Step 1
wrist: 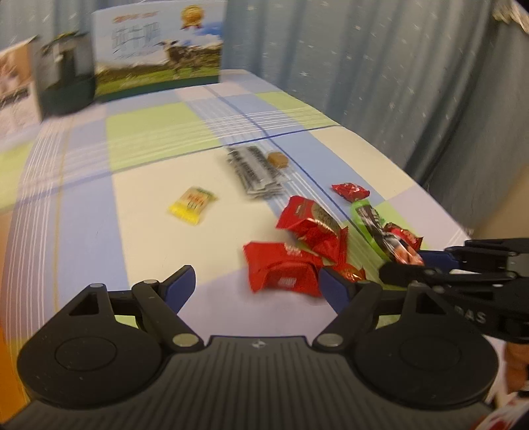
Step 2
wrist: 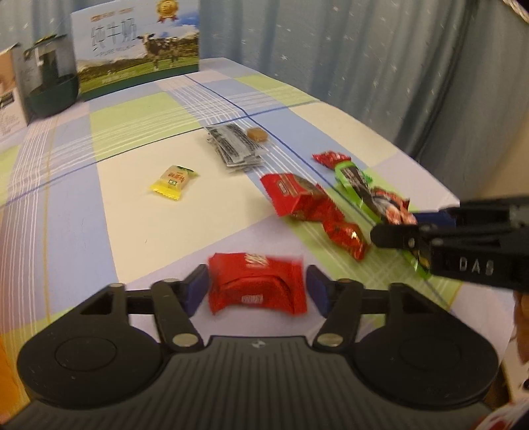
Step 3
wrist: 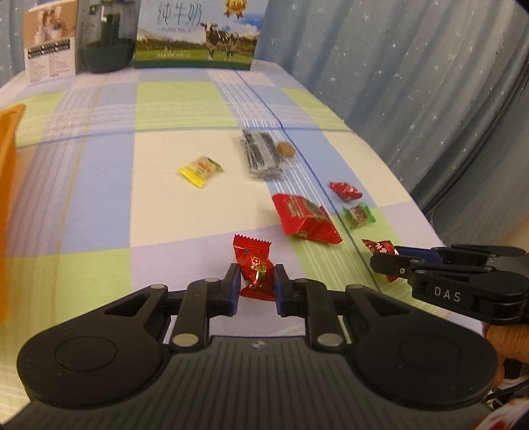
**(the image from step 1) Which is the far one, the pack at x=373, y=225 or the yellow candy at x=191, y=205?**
the yellow candy

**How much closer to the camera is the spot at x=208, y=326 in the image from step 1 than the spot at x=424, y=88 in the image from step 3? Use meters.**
0.589 meters

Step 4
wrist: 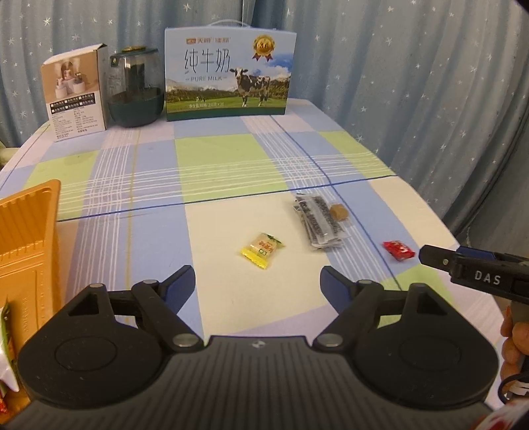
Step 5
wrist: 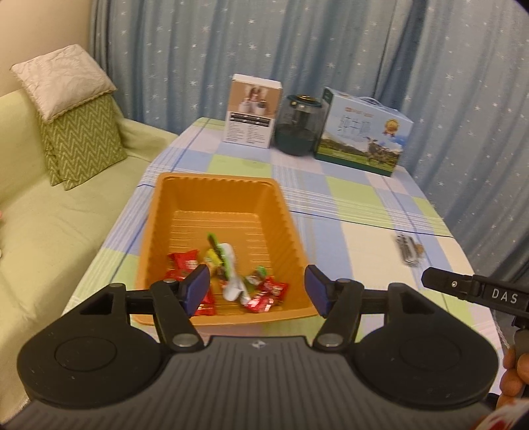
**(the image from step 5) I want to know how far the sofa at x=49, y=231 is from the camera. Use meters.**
0.678 meters

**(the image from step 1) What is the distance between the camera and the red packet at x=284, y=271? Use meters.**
0.172 meters

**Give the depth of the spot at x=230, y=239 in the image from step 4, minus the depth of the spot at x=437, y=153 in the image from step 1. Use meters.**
-0.724 meters

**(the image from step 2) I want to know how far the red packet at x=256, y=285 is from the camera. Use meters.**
0.138 meters

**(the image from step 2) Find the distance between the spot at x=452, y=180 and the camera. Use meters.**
0.886 meters

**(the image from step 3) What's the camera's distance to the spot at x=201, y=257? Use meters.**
0.200 meters

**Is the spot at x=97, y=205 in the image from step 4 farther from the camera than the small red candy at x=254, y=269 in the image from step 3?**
yep

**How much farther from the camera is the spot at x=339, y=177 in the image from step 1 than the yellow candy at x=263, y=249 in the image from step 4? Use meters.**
0.044 meters

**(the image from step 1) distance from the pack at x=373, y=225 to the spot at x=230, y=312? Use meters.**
0.130 meters

